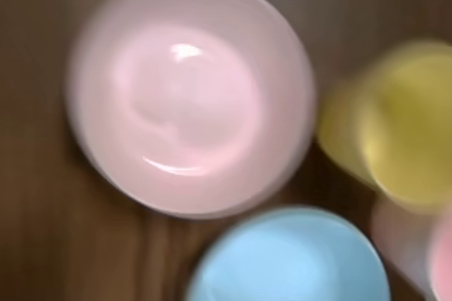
the blue bowl camera depth	31.9cm.
the pink cup at (192, 82)_width	14.8cm.
camera depth of the yellow cup at (409, 125)	27.5cm.
measured distance the pink cup at (192, 82) to the yellow cup at (409, 125)	12.7cm.
